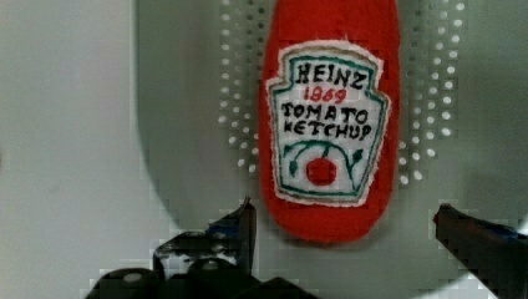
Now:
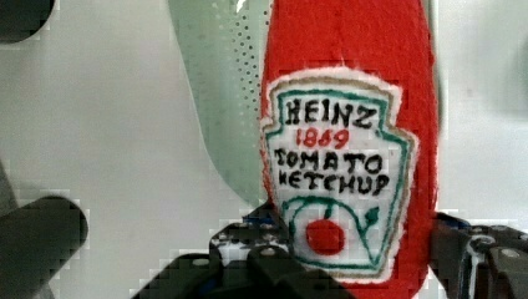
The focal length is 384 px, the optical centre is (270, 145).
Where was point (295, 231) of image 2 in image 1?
moved
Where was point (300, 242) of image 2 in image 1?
moved
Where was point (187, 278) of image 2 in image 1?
on the gripper
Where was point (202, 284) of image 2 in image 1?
on the gripper
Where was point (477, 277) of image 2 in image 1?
on the gripper
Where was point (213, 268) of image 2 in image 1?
on the gripper
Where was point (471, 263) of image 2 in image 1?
on the gripper
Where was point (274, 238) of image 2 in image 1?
on the gripper
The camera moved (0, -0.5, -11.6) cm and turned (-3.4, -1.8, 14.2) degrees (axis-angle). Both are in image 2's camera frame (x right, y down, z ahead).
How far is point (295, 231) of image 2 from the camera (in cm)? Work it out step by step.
Match in image 1: it moved, so can't triangulate
Estimated depth: about 13.6 cm
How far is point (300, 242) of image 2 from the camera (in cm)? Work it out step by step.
Match in image 1: it moved, so can't triangulate
Estimated depth: about 13.7 cm
